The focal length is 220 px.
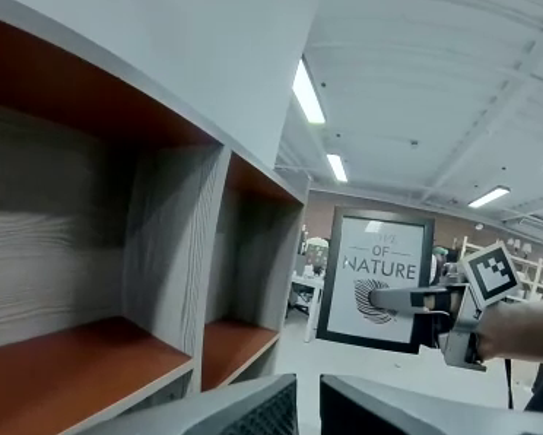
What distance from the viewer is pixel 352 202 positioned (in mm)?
4640

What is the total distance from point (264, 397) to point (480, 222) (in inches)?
231.53

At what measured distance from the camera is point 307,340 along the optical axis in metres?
2.321

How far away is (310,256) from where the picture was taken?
2.771m

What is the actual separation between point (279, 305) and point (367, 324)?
0.201m

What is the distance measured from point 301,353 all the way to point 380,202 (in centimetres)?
373.4

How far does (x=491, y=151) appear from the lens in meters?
2.117

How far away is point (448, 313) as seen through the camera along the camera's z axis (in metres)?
0.199

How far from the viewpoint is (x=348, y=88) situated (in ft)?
7.499

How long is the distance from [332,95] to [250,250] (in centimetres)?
265.3

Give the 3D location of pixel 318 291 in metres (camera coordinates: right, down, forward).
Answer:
(0.538, 0.843, 2.388)

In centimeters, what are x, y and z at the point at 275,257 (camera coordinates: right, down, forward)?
(0.6, 8.1, 44.2)

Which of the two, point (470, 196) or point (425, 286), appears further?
point (470, 196)

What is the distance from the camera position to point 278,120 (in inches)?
22.07

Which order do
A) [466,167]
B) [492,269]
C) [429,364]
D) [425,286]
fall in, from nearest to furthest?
[492,269]
[425,286]
[429,364]
[466,167]

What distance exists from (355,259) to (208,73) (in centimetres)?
36.4

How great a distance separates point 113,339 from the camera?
7.34 inches

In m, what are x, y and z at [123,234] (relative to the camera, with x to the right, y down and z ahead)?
(-0.179, 0.013, 0.250)

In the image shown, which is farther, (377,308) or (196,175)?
(377,308)

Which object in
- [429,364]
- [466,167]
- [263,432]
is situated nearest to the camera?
[263,432]

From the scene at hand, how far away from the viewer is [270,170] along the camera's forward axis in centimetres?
28.5

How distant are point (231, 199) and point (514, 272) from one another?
1.518ft

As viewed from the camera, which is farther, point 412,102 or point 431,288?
point 412,102
